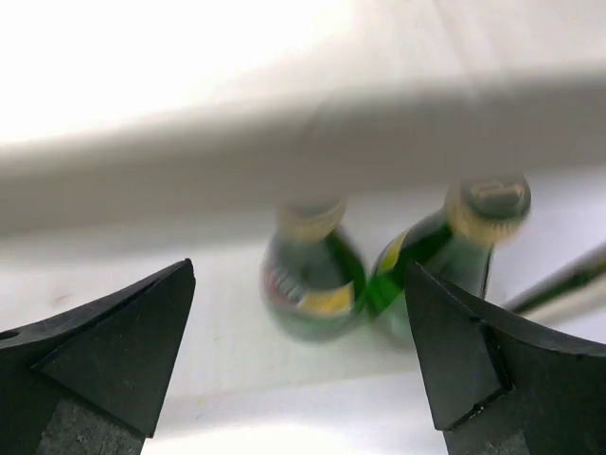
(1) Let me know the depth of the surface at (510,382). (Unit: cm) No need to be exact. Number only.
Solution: 7
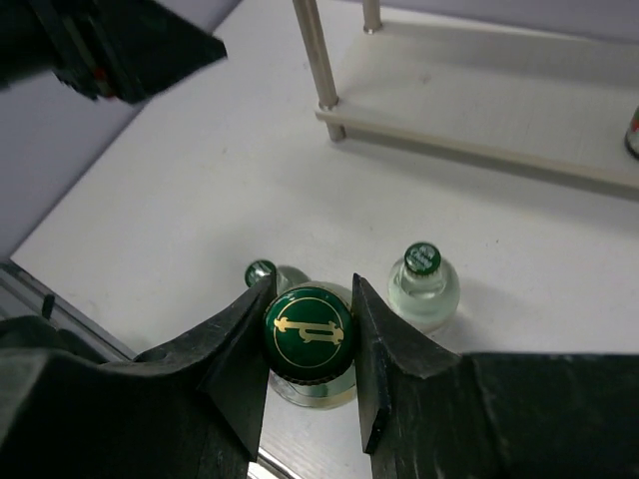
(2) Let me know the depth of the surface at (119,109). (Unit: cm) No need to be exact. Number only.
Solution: 69
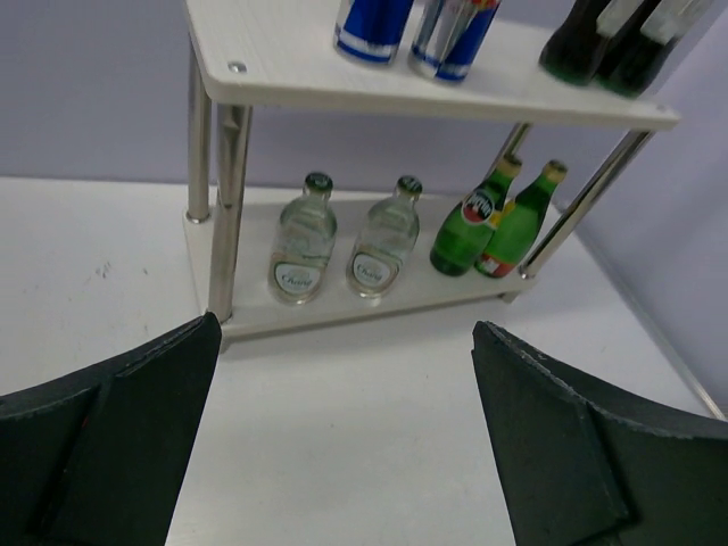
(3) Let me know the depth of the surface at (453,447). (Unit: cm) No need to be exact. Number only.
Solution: 54
